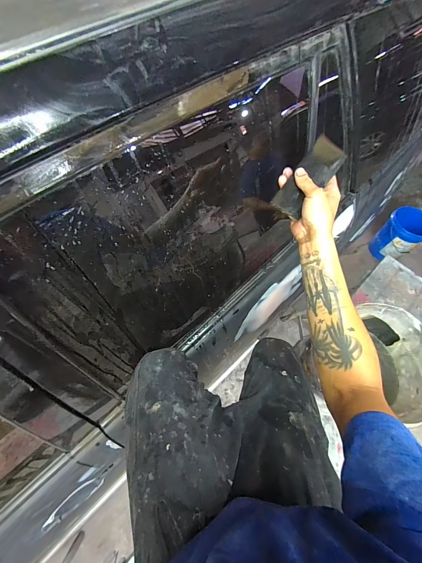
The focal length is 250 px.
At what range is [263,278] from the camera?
720 millimetres

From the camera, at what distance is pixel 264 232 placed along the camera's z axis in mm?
911

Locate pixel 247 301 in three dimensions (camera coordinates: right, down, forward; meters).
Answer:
(0.102, 0.056, 0.705)

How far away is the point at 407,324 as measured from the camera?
62.3 cm

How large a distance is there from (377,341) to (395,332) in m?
0.068

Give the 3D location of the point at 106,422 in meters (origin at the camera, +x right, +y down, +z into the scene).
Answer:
(-0.240, 0.324, 0.575)

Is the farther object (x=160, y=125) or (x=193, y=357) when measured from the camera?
(x=193, y=357)

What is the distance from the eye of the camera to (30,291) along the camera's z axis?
0.325 meters

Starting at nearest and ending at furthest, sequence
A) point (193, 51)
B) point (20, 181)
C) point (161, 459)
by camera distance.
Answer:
point (20, 181) < point (193, 51) < point (161, 459)

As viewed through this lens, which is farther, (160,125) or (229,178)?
(229,178)

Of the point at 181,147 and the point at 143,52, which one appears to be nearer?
the point at 143,52

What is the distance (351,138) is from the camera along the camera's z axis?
647 mm

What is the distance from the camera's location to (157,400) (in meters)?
0.446

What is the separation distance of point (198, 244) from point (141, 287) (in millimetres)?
131

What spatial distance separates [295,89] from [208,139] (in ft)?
0.683

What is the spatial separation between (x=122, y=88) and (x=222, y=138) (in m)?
0.169

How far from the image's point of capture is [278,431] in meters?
0.503

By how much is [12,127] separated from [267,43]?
1.218ft

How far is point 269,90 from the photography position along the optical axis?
1.380 ft

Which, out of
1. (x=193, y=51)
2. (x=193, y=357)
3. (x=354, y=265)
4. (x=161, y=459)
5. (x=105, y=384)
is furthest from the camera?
(x=354, y=265)

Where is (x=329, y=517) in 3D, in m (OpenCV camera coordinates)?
(0.120, 0.240, 0.254)

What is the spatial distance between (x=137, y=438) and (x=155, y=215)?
1.237ft

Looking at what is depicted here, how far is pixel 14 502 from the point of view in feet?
1.672
